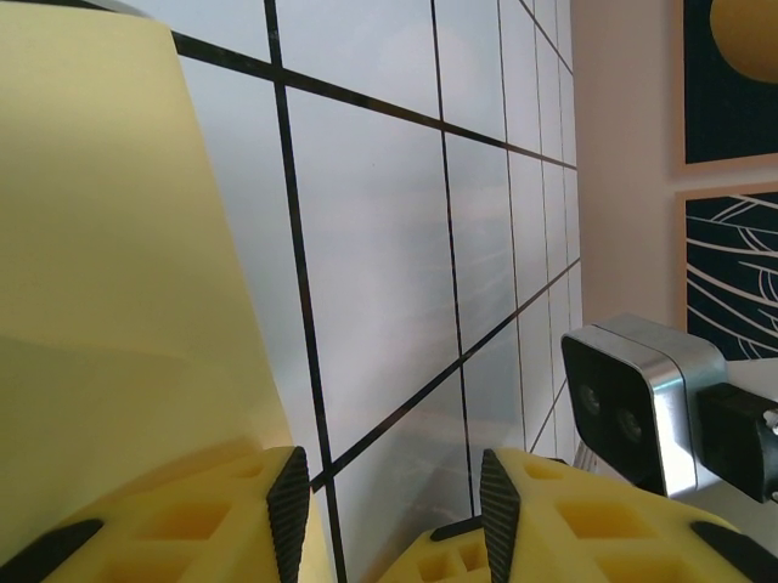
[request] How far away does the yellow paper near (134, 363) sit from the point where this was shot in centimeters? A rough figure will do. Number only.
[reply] 8
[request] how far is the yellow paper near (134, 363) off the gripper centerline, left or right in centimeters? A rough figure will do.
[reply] left: 4
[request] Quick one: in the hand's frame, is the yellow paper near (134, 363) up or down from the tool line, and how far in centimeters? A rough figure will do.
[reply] up: 3
